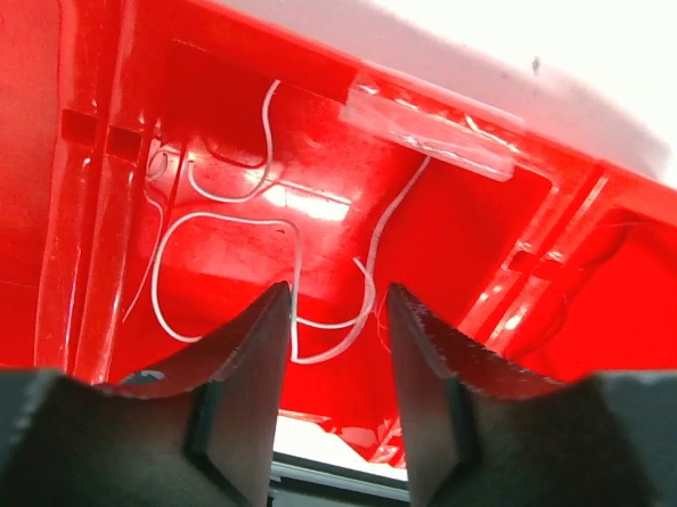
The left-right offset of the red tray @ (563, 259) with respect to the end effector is 6.9 centimeters right.
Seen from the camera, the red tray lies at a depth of 13.6 centimeters.
